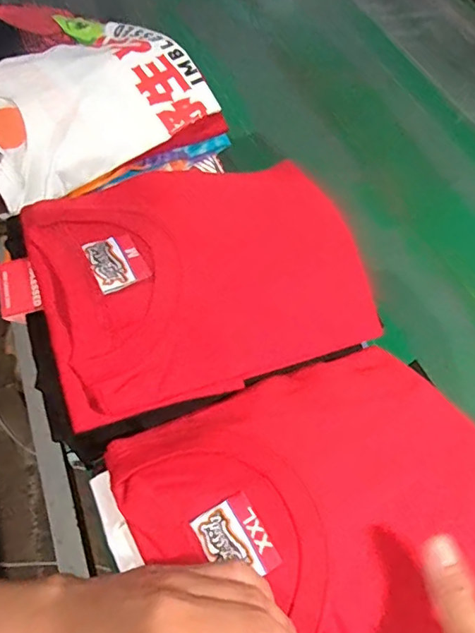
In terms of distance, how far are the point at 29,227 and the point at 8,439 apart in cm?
121.3

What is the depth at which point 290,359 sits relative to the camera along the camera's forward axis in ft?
1.382

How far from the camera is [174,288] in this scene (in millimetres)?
397

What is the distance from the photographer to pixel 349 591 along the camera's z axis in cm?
31.5

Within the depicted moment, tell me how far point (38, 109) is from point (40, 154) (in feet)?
0.167

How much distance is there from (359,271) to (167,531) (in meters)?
0.273

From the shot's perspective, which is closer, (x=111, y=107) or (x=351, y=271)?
(x=351, y=271)

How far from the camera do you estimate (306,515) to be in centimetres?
33.1

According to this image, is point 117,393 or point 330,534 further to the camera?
point 117,393

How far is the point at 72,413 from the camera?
36.5cm

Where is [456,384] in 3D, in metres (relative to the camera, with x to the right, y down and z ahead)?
(0.313, 0.097, 0.734)

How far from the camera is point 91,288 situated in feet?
1.247

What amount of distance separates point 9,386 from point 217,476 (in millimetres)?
1308

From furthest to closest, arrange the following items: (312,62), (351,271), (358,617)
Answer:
(312,62) > (351,271) > (358,617)

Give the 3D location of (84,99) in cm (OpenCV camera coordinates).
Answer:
(-17.2, -24.4, 56.3)

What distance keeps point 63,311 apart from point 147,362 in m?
0.074

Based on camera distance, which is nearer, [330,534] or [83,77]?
[330,534]

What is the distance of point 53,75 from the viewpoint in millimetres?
566

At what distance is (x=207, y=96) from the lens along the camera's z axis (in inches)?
23.48

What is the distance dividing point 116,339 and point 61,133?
295 mm

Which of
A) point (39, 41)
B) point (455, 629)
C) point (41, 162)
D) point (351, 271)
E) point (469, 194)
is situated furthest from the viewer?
point (469, 194)

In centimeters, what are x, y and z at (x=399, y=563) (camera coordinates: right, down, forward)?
(10.1, 15.4, 32.3)

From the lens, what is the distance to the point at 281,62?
1.065 metres
